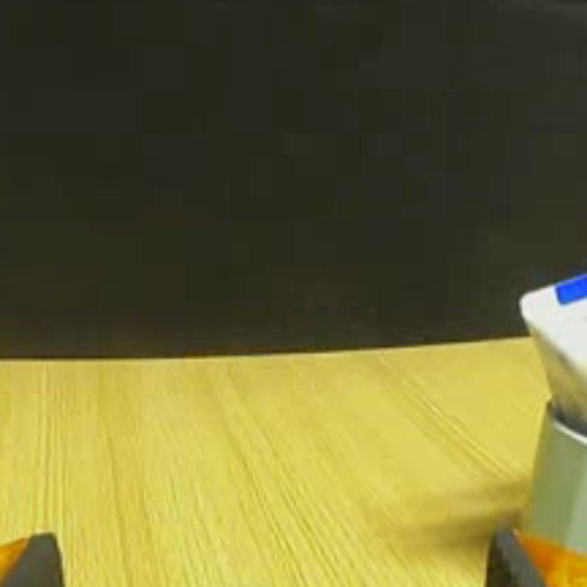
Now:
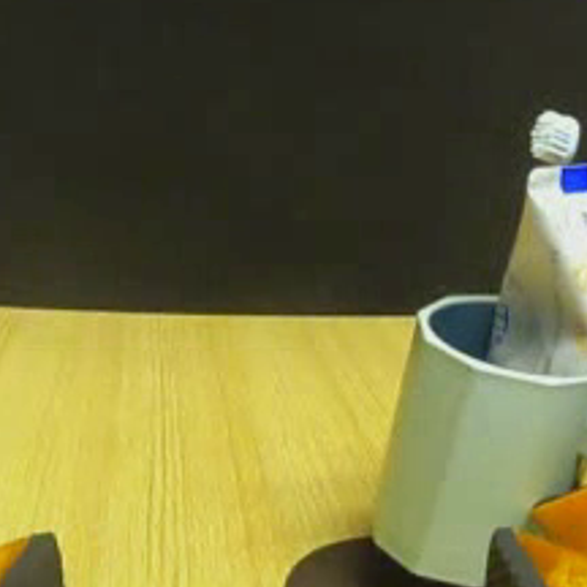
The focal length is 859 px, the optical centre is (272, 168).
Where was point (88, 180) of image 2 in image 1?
out of view
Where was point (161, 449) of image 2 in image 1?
[44, 509]
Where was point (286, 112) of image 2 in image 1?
[164, 148]
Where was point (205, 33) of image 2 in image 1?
[75, 69]
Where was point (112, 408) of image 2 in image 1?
out of view
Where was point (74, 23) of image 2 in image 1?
out of view
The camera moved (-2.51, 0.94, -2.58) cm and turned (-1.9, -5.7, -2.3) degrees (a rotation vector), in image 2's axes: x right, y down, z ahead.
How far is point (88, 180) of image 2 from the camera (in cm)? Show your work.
Match in image 1: out of view, so can't triangulate
Estimated depth ≈ 63.3 cm
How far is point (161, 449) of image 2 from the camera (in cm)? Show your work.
Match in image 1: (44, 509)
Lens distortion: too large to triangulate
Estimated depth ≈ 46.4 cm
